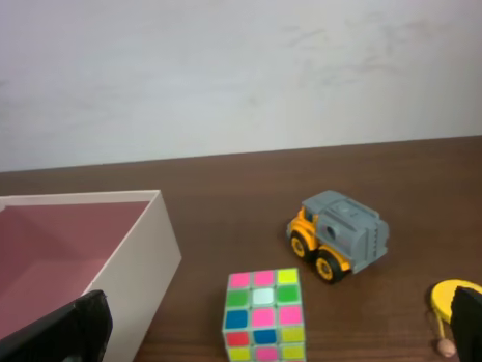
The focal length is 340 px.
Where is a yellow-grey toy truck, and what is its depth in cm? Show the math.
Location: (338, 232)
Edges: (302, 202), (369, 263)
Span in the image = √((369 - 302)² + (263 - 202)²) = 91 px
Actual span ≈ 8.6 cm
Distance = focal length × actual span / span in the image = 340 × 8.6 / 91 = 32.1 cm
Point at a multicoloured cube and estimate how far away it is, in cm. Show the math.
Location: (264, 317)
Edges: (222, 323), (302, 320)
Span in the image = √((302 - 222)² + (323 - 320)²) = 80 px
Actual span ≈ 5.5 cm
Distance = focal length × actual span / span in the image = 340 × 5.5 / 80 = 23.4 cm
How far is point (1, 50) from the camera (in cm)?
57.1
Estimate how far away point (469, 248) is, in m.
0.35
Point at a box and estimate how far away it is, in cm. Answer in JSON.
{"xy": [38, 249], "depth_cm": 38.8}
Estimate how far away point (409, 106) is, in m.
0.58
